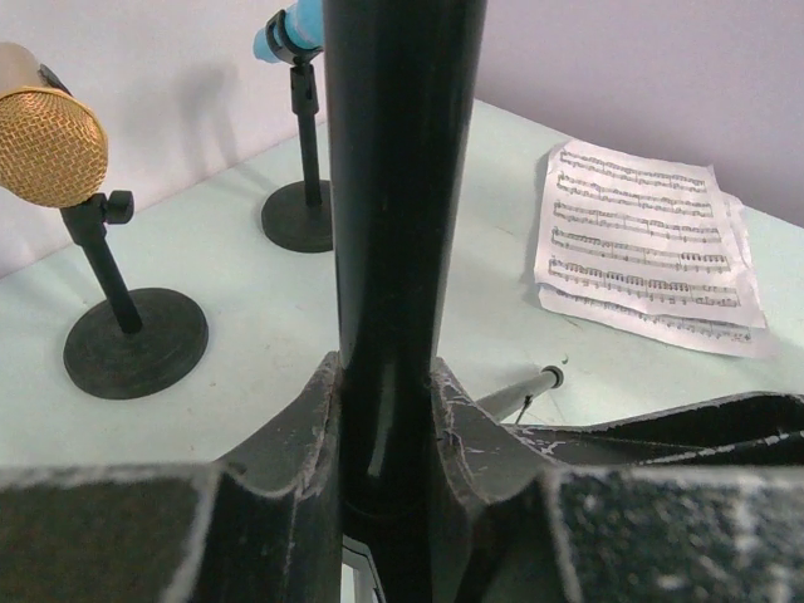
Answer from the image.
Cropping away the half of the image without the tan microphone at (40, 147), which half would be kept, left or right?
Left.
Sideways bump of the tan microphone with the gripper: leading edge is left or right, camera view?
Left.
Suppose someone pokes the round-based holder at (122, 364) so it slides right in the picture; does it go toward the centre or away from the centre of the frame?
Toward the centre.
